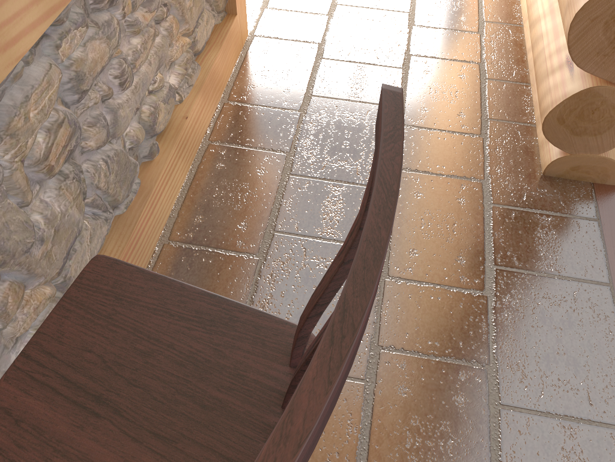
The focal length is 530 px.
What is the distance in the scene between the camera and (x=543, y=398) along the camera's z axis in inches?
64.6

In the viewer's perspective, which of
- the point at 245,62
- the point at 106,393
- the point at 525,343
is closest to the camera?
the point at 106,393

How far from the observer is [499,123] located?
2412mm

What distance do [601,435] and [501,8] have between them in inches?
92.5

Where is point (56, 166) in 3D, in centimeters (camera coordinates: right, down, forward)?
(-63, -16, 133)

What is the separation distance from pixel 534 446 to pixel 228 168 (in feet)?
4.87

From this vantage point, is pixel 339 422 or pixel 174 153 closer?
pixel 339 422

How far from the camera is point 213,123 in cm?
237

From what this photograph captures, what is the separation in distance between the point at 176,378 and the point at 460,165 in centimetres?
176

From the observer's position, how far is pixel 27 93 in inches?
47.1

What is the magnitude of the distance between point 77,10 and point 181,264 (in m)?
0.89

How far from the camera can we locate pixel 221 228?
2017 mm

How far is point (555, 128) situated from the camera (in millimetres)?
2025

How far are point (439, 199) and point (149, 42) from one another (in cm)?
122

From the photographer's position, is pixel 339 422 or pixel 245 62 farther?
pixel 245 62

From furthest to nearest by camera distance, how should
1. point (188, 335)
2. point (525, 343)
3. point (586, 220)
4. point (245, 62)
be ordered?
point (245, 62), point (586, 220), point (525, 343), point (188, 335)

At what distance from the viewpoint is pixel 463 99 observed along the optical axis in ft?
8.24

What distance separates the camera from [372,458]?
1526 mm

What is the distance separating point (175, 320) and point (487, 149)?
184cm

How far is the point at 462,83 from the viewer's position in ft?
8.48

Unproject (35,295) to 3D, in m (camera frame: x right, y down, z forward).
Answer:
(-0.69, 0.16, 1.36)

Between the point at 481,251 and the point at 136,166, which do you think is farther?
the point at 481,251

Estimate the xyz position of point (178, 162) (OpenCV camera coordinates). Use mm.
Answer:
(-499, -266, 2063)
